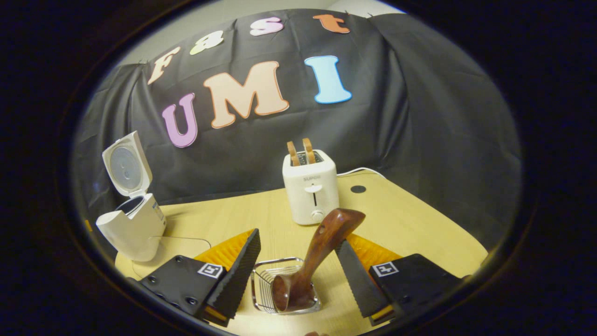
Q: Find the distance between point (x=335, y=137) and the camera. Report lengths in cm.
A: 62.8
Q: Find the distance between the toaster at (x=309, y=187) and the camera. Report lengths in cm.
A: 32.1
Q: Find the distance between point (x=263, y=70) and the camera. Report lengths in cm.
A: 54.1
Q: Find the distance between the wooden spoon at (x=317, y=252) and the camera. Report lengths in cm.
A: 11.7
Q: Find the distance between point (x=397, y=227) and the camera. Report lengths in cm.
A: 28.1
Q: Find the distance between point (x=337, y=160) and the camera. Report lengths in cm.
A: 65.6
